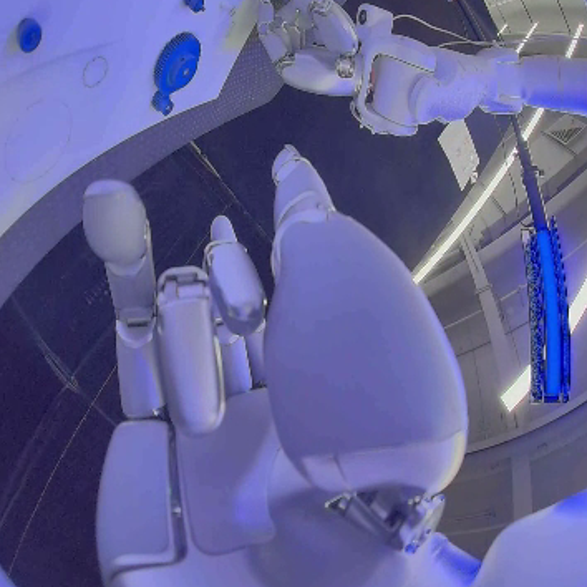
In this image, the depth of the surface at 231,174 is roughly 98.9 cm.
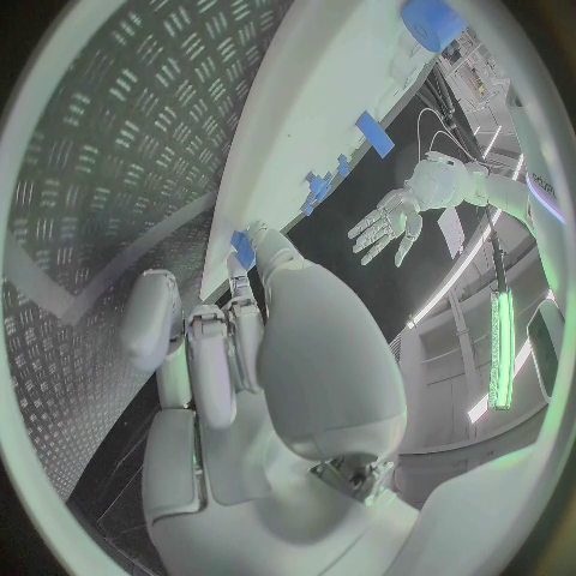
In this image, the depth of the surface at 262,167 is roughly 6.6 cm.
